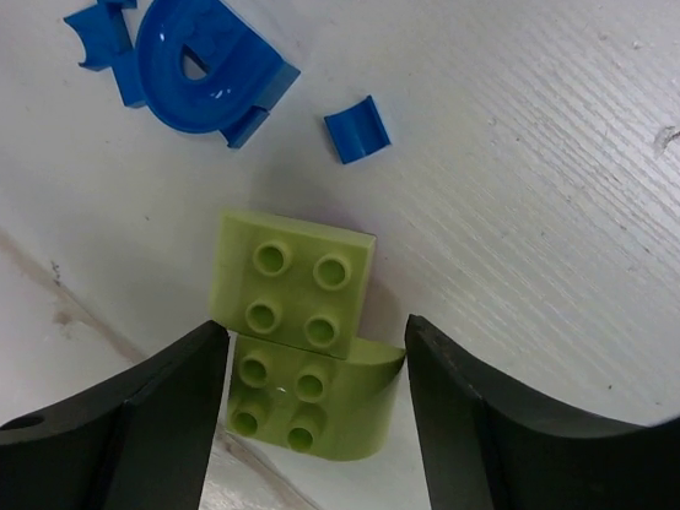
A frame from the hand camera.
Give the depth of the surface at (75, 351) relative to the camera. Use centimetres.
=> 18.6
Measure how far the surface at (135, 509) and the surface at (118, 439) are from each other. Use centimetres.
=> 1.5
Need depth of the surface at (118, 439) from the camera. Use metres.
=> 0.074
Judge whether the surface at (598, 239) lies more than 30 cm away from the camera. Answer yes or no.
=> No
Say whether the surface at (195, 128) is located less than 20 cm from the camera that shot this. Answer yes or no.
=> Yes
